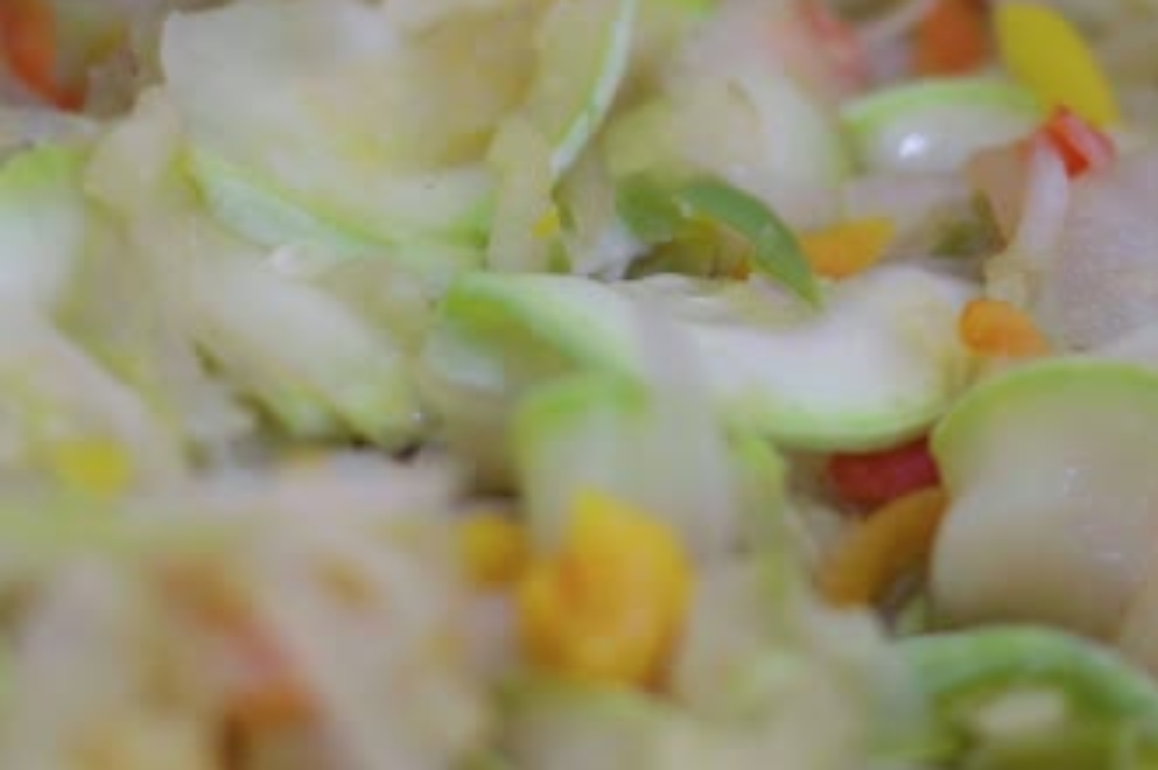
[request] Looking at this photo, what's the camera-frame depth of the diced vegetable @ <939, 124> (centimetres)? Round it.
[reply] 31 cm.
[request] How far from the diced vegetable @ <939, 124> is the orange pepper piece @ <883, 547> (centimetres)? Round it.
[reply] 6 cm.
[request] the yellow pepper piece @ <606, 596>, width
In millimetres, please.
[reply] 12 mm.
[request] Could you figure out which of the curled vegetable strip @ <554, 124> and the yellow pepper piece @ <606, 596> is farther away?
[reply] The curled vegetable strip.
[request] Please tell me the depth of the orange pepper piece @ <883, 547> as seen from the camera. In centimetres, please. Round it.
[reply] 26 cm.
